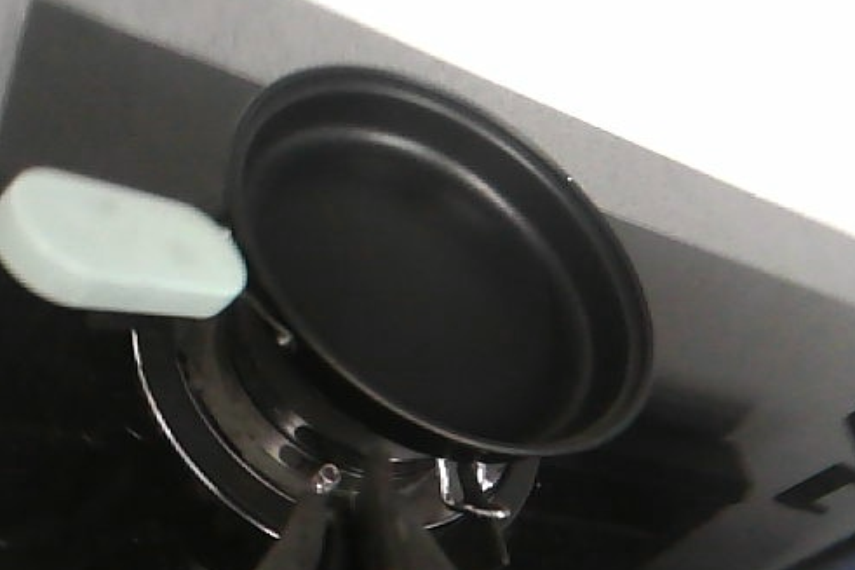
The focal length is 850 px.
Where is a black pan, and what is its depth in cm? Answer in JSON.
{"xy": [458, 295], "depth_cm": 32.9}
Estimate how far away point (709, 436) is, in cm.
44.9
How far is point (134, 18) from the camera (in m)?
0.434
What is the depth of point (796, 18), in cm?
55.1
